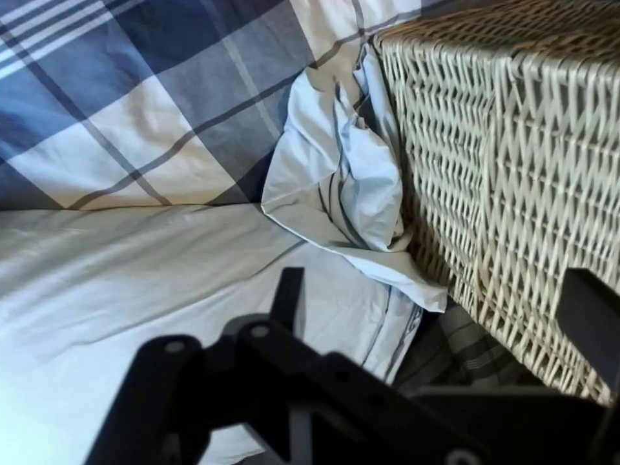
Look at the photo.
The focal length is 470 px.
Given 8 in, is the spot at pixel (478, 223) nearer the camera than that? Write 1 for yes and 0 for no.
0
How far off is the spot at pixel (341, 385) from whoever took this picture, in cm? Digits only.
8.9
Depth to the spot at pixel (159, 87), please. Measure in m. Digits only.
0.472
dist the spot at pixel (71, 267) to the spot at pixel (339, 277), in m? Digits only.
0.297
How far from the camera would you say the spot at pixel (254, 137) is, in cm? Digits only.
55.8
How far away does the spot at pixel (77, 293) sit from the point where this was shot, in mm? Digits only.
469
